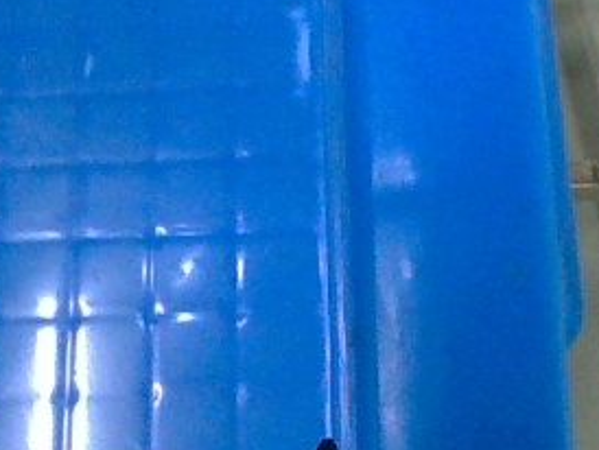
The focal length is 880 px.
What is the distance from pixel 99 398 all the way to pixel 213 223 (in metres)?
0.054

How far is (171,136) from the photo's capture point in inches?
9.55

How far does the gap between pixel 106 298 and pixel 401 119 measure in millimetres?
173

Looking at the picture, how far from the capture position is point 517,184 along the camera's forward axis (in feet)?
0.222

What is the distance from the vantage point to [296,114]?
24.5 cm

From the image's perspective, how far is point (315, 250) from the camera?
0.233 m

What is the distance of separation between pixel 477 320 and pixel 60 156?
19.4cm

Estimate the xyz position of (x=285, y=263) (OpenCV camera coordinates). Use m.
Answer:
(-0.004, 0.010, 0.231)

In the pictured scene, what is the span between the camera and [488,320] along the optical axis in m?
0.066

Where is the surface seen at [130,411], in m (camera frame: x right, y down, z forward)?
(-0.042, 0.047, 0.220)

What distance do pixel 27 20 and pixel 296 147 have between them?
86mm

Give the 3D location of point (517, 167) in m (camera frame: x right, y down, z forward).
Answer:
(0.017, -0.004, 0.068)

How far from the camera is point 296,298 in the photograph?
228 millimetres

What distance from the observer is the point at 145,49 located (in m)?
0.251

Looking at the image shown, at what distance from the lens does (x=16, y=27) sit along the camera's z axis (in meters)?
0.254

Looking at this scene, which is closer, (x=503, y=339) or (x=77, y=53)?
(x=503, y=339)

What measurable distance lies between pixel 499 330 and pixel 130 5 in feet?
0.695

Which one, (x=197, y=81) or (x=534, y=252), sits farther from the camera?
(x=197, y=81)

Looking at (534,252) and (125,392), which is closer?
(534,252)

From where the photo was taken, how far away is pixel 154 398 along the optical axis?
22.1 centimetres
